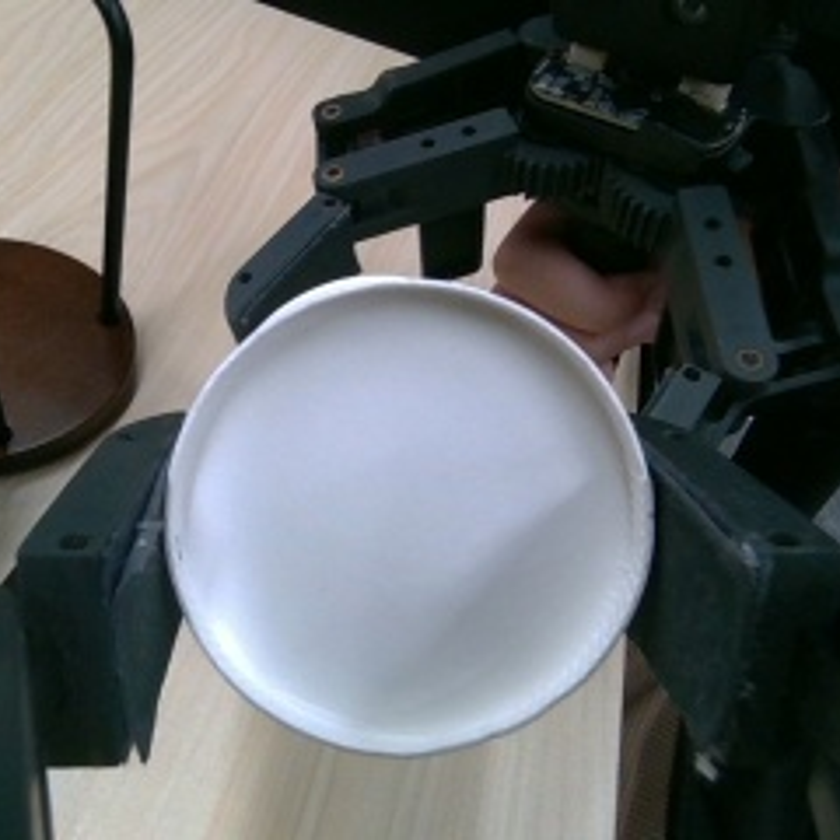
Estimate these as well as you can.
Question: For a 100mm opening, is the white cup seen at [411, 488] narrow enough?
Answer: yes

